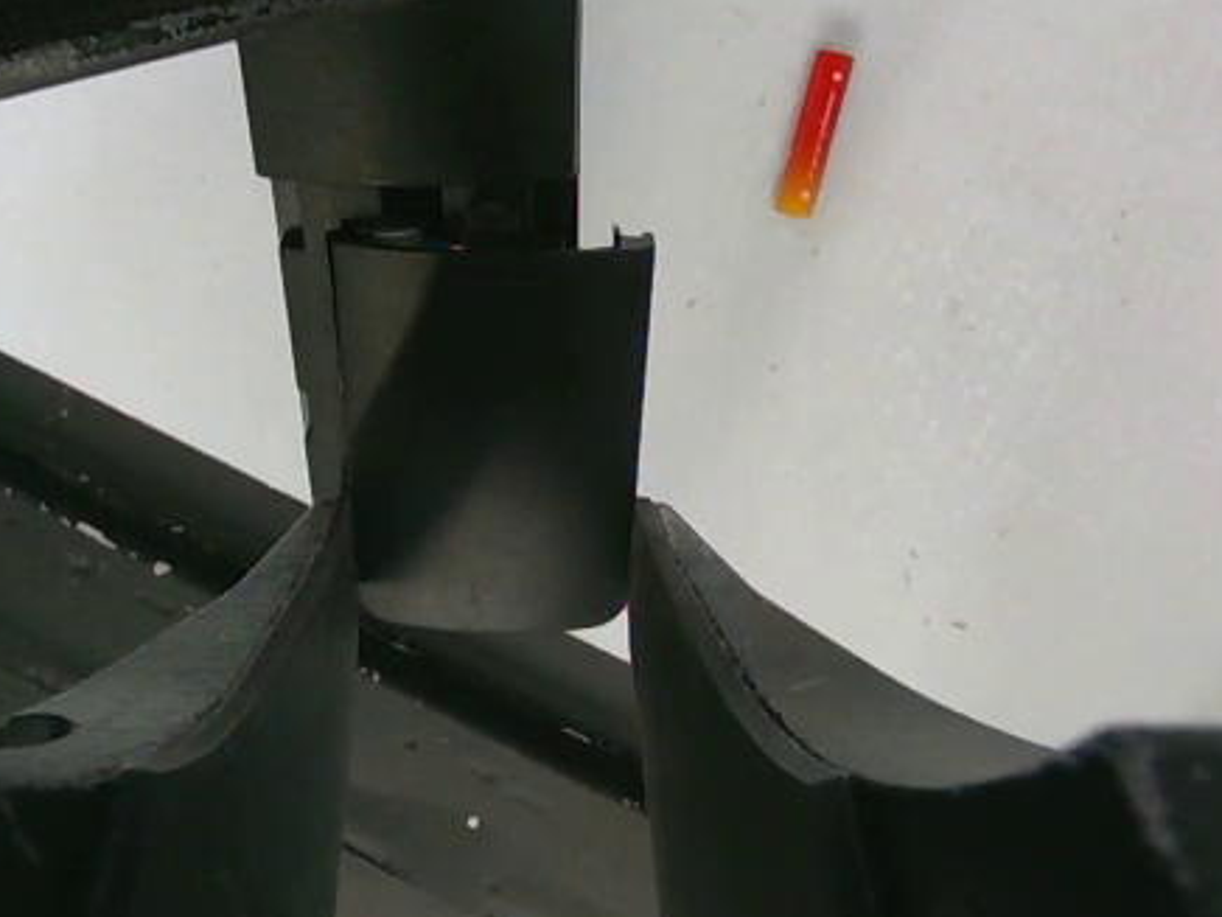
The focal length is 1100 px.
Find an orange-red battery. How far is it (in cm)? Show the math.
Position in the image: (819, 110)
Endpoints: (793, 213), (837, 51)
Size in the image = √((837 - 793)² + (213 - 51)²) = 168 px
Real size ≈ 4.2 cm
Distance from the camera = focal length · real size / size in the image = 1100 · 4.2 / 168 = 27.5 cm
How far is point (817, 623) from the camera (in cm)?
31.6
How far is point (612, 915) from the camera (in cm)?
34.6
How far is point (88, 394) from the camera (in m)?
0.352
